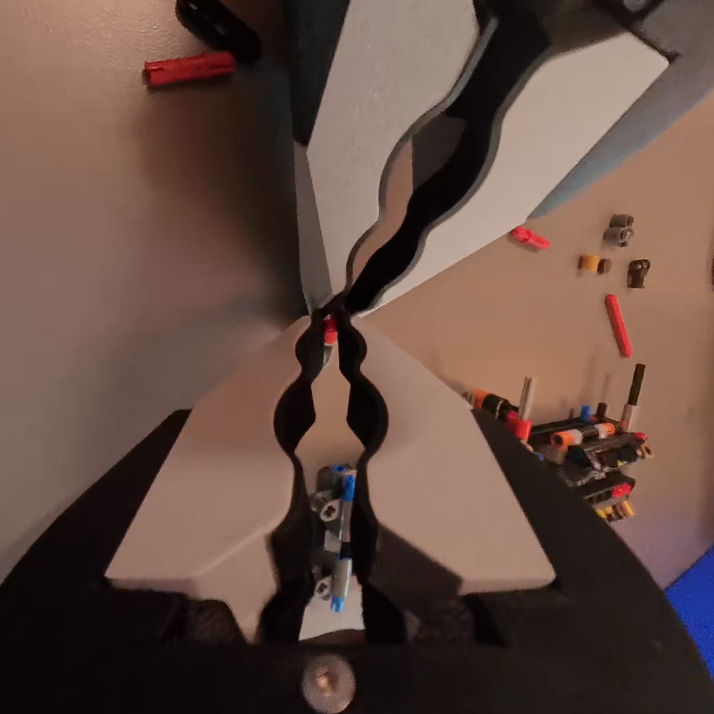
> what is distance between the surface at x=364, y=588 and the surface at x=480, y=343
Straight line: 0.120m.
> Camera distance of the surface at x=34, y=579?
Depth: 0.060m.
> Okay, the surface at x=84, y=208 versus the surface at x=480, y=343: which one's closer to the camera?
The closer one is the surface at x=84, y=208.
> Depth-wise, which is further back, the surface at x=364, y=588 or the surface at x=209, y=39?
Looks like the surface at x=364, y=588.
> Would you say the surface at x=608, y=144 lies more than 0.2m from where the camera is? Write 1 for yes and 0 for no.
0
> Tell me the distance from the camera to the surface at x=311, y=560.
About 0.175m.
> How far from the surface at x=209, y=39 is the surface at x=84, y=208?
Roughly 0.057m.
